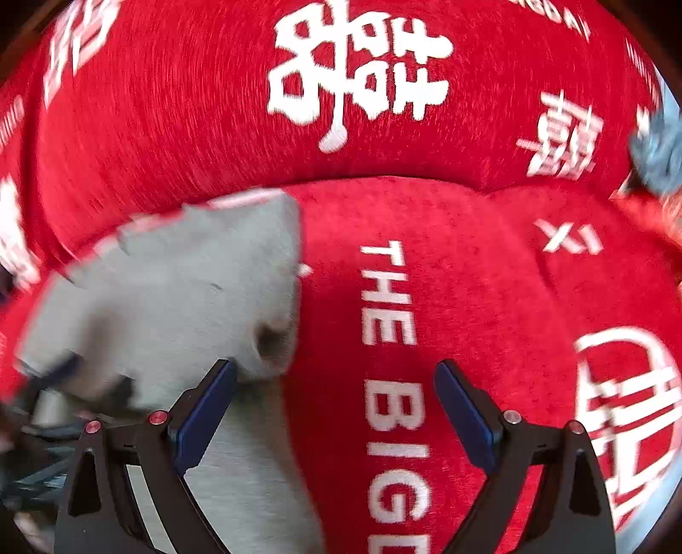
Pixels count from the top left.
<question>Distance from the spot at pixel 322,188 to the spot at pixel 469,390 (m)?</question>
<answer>around 0.290 m</answer>
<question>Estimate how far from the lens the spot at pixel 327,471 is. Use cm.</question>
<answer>around 12.5 cm</answer>
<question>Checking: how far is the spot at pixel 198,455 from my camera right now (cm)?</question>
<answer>around 6.8 cm</answer>
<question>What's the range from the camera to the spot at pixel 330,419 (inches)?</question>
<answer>around 5.7 in</answer>
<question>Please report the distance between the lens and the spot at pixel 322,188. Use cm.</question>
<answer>around 31.2 cm</answer>
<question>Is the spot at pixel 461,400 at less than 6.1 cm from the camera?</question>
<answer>no</answer>
